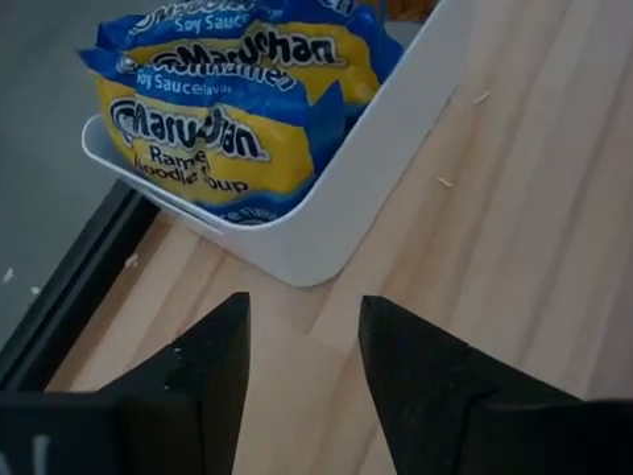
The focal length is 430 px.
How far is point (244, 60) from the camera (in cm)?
16.8
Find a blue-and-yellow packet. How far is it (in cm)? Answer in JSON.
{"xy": [318, 38], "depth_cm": 16.8}
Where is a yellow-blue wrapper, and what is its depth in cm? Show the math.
Pixel: (174, 129)
Edges: (109, 129), (332, 154)
Size in the image = sqrt((332 - 109)**2 + (154 - 129)**2) = 224 px
Actual size ~ 9.6 cm
Distance = focal length * actual size / size in the image = 430 * 9.6 / 224 = 18.4 cm
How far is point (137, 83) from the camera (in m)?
0.174
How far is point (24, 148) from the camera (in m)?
1.994
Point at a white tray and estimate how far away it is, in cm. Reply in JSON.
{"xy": [301, 246], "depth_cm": 17.7}
